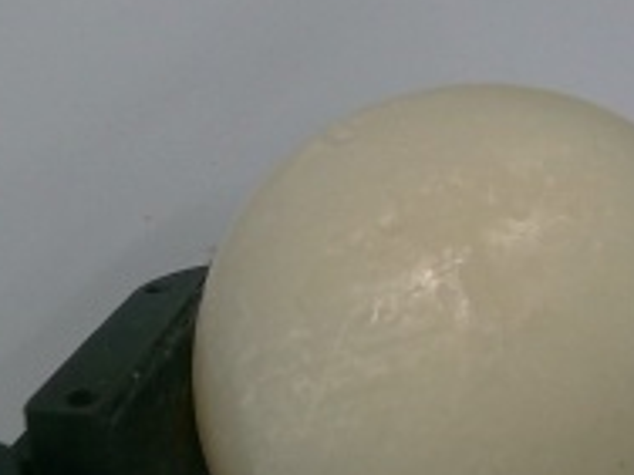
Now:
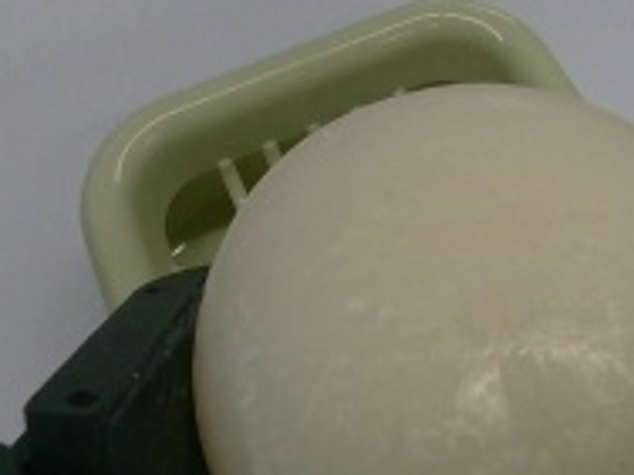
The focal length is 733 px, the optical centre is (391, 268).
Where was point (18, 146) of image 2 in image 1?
out of view
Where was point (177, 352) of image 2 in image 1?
on the gripper
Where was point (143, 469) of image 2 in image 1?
on the gripper
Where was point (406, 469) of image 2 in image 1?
moved
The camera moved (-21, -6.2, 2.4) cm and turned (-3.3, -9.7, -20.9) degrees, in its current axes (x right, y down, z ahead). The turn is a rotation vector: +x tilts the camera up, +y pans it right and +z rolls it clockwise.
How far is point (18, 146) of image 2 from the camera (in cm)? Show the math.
Match in image 1: out of view, so can't triangulate
Depth ≈ 15.8 cm
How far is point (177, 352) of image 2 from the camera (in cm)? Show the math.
Match in image 1: it moves with the camera, so can't triangulate
Depth ≈ 7.7 cm
